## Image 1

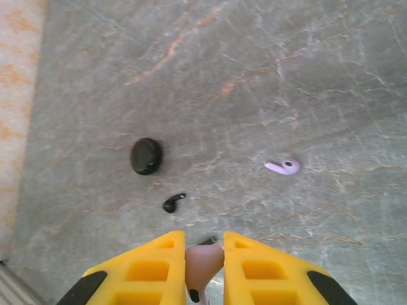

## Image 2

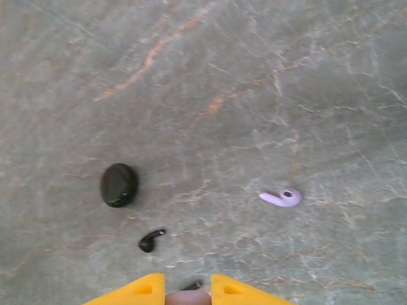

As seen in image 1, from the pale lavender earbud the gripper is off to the left.
